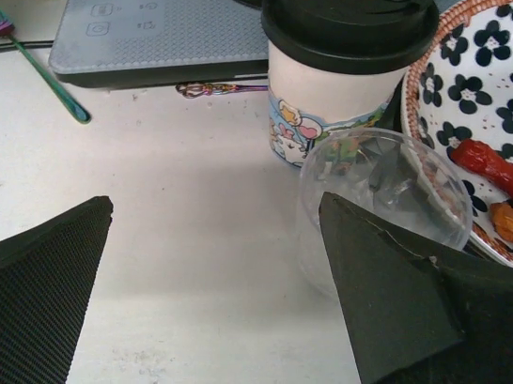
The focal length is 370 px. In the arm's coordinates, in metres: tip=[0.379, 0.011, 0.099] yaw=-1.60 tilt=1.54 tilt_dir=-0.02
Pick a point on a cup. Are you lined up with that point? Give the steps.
Cup: pixel (350, 17)
Spot straight below the gripper: (215, 283)
Offset right in the image ≈ 0.069 m
Offset up in the image ≈ 0.075 m
Image right, in the arm's axes = (cos(yaw), sin(yaw)) = (cos(-1.60), sin(-1.60)) = (-0.029, -1.000)
Image up, in the arm's axes = (-sin(yaw), cos(yaw)) = (1.000, -0.029)
Move = offset right × image right + offset up × image up = 0.069 × (-0.029, -1.000) + 0.075 × (1.000, -0.029) = (0.073, -0.071) m
Goal = tip + move = (0.379, 0.011) + (0.073, -0.071) = (0.452, -0.060) m
Distance to move = √(0.073² + (-0.071)²) = 0.102 m
Lined up (within 0.02 m)? 0.102 ≥ 0.02, so no
